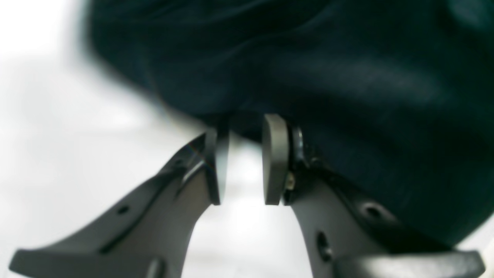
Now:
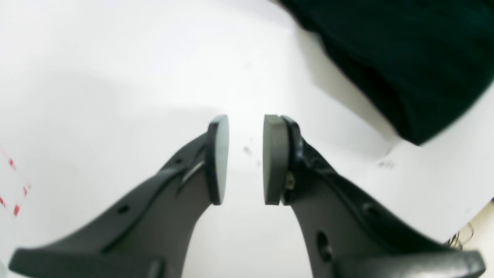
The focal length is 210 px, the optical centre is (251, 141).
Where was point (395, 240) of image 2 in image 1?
on the gripper
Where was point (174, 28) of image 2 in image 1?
[84, 189]
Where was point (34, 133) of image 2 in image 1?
out of view
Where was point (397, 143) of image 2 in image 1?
hidden
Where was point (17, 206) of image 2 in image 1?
out of view
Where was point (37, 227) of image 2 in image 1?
out of view
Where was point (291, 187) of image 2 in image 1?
on the gripper
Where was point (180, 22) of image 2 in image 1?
[90, 180]
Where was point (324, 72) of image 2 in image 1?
hidden
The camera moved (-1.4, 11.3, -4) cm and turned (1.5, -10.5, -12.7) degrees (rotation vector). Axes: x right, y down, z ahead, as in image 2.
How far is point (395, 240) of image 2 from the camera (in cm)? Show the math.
Same point in image 1: it moves with the camera, so can't triangulate
Depth by eye ≈ 4.9 cm
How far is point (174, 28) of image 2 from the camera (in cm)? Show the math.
Same point in image 1: (84, 189)
Lens distortion: small
Corrected for the turn = (84, 189) rotated by (-1.5, 10.5, 12.7) degrees = (133, 159)
Parallax in y = 159 − 28 = 131 px
Pixels from centre = 159 − 141 = 18 px
Depth = (focal length × move down − pixels from centre × move ahead) / parallax = (210 × 11.3 − 18 × (-4)) / 131 = (2373 − (-72)) / 131 = 2445 / 131 = 18.7 cm
